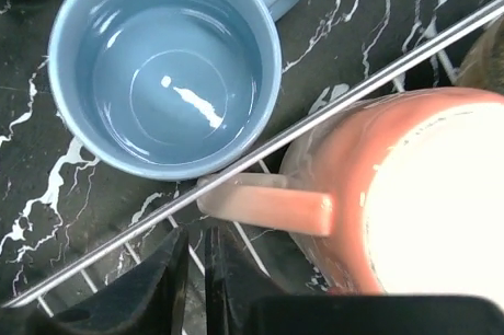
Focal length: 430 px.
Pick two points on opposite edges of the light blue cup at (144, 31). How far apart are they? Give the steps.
Actual span ≈ 8.9 cm
Edges: (62, 4), (281, 76)
Span in pixels = √((281 − 62)² + (76 − 4)²) = 231 px
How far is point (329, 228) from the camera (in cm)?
13.6
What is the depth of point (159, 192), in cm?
25.7
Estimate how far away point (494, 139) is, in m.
0.12
